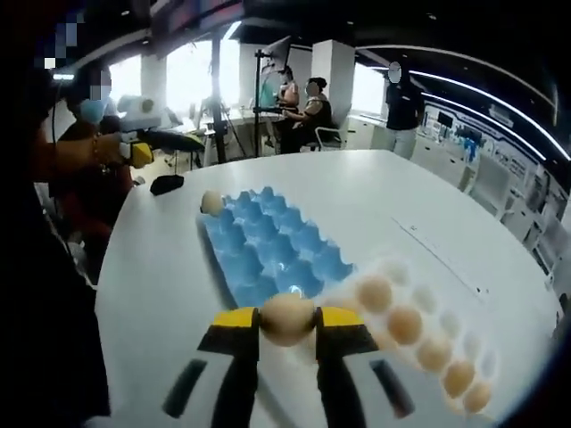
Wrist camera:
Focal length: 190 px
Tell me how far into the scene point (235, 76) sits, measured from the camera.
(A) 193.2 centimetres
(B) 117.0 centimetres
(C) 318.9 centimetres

(C) 318.9 centimetres

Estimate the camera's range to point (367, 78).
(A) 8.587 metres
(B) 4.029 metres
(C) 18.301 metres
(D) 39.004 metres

(B) 4.029 metres

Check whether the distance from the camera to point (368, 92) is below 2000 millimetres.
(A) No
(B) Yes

(A) No

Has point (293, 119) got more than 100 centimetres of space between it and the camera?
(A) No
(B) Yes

(B) Yes

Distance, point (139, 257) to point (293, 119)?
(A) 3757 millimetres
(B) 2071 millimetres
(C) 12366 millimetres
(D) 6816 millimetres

(B) 2071 millimetres

